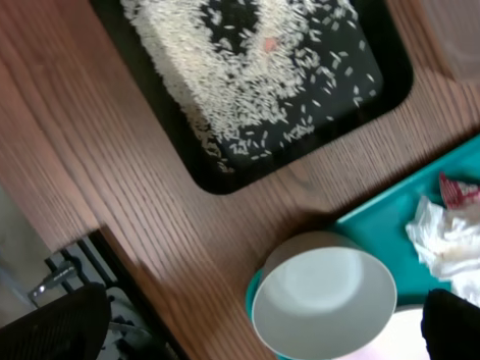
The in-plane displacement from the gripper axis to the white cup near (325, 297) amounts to 2.3 inches to the right and 6.7 inches down.
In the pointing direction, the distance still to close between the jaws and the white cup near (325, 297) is 6.8 inches.
